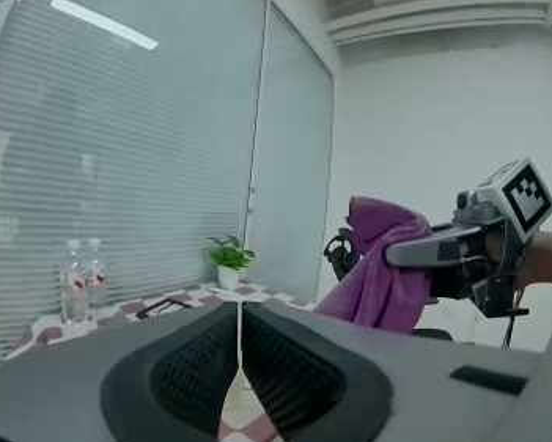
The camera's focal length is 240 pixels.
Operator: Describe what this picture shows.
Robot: A wrist or gripper camera looks past dark gripper fingers at a table with two clear bottles and a potted plant, while another gripper on the right holds a purple cloth.
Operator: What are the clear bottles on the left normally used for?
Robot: They are normally used for holding water or another drink.
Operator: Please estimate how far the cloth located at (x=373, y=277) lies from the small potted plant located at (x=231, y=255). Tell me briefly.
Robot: Approximately 79.9cm.
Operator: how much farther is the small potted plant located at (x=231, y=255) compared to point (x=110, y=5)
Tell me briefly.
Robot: Something like 53.2cm.
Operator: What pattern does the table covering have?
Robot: A checkered pattern
